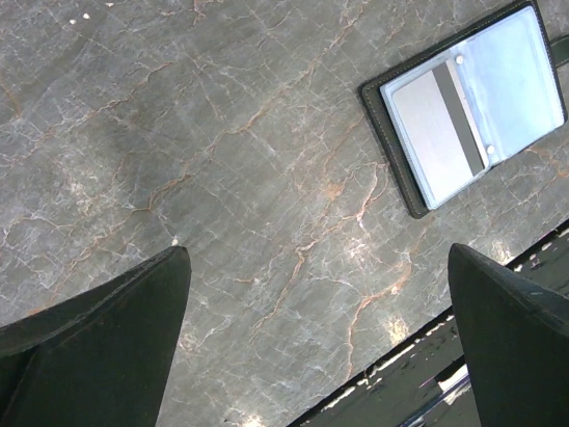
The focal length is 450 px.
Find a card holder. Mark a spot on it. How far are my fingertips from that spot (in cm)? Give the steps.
Where the fingertips would meet: at (316, 253), depth ≈ 14.9 cm
Card holder: at (504, 112), depth ≈ 33.3 cm
Forward = object depth - fingertip depth = 33.3 - 14.9 = 18.4 cm
Right of the fingertips ≈ 13.7 cm
Down from the fingertips ≈ -8.1 cm
Straight-line distance = √(forward² + right² + down²) = √(18.4² + 13.7² + (-8.1)²) = 24.3 cm
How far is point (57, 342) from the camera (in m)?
0.074
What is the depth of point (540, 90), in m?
0.339
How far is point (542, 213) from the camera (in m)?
0.376
